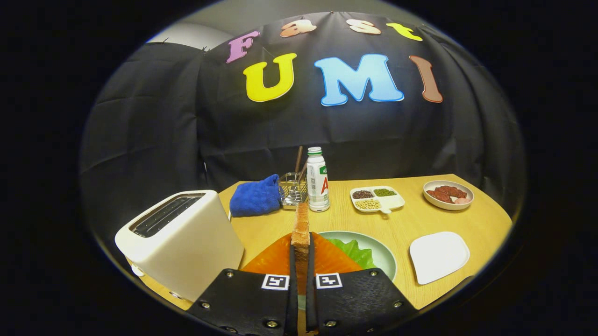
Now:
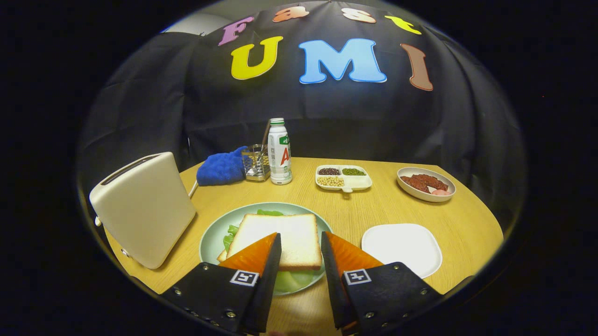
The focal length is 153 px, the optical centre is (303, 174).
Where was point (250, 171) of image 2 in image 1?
[287, 201]
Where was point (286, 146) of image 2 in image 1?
[325, 176]
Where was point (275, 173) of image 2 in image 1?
[315, 202]
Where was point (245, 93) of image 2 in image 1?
[263, 116]
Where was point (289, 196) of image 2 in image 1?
[333, 222]
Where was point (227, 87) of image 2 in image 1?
[244, 110]
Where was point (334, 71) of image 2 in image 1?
[354, 91]
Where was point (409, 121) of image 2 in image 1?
[426, 136]
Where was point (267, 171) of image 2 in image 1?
[305, 199]
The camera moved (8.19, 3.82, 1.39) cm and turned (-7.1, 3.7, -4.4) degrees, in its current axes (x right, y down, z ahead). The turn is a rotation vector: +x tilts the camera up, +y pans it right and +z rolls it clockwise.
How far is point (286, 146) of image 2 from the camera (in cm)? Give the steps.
Match in image 1: (325, 176)
Lens distortion: small
With the camera's turn undone = (325, 176) rotated by (7.1, -3.7, 4.4) degrees = (316, 158)
Disparity in x = 316 − 286 = 30 px
Pixels from centre = 316 − 303 = 13 px
Depth = (focal length × move right − pixels from centre × move ahead) ÷ disparity = (153 × 8.19 − 13 × 1.39) ÷ 30 = (1253.07 − 18.07) ÷ 30 = 1235 ÷ 30 = 41.2 cm
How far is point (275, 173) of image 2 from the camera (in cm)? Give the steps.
Match in image 1: (315, 202)
Lens distortion: small
With the camera's turn undone = (315, 202) rotated by (7.1, -3.7, 4.4) degrees = (304, 183)
Disparity in x = 304 − 275 = 29 px
Pixels from centre = 304 − 303 = 1 px
Depth = (focal length × move right − pixels from centre × move ahead) ÷ disparity = (153 × 8.19 − 1 × 1.39) ÷ 29 = (1253.07 − 1.39) ÷ 29 = 1251.68 ÷ 29 = 43.2 cm
